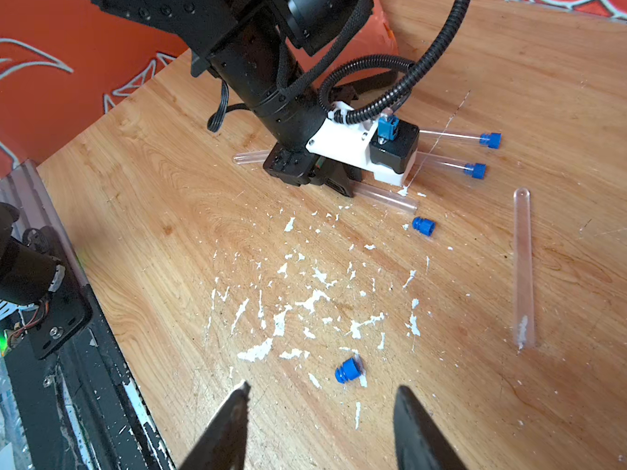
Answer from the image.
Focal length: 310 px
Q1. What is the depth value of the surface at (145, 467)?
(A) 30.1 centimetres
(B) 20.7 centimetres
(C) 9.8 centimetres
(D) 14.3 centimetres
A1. (A)

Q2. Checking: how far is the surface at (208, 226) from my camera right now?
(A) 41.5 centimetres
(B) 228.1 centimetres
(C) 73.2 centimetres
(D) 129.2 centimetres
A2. (A)

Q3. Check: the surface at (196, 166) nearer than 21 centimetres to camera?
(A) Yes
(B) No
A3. (B)

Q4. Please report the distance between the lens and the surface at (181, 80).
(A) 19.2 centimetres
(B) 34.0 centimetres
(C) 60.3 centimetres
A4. (C)

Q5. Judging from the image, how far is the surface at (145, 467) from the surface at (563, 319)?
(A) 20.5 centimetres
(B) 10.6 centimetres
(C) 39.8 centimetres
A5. (C)

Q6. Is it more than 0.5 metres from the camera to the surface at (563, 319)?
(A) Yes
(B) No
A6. (B)

